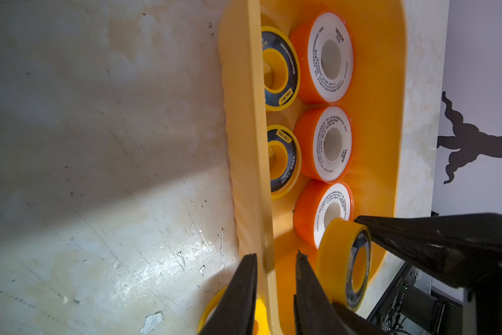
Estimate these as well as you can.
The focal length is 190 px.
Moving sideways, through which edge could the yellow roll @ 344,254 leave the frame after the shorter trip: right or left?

right

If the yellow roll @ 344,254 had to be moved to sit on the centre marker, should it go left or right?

left

